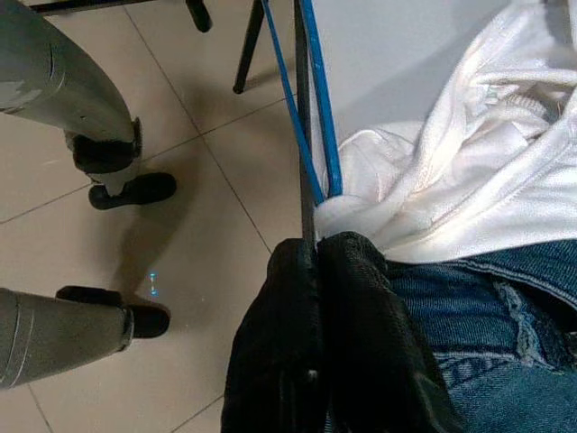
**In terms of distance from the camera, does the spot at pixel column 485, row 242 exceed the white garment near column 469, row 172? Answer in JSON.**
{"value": false}

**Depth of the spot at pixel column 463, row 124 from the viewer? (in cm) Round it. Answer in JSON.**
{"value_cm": 17}

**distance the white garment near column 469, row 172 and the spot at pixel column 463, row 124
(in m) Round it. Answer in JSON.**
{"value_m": 0.04}

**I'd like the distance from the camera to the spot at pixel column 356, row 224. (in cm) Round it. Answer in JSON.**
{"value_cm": 12}

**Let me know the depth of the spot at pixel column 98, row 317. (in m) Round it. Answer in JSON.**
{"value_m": 0.47}

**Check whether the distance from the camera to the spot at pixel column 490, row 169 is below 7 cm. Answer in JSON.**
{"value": false}

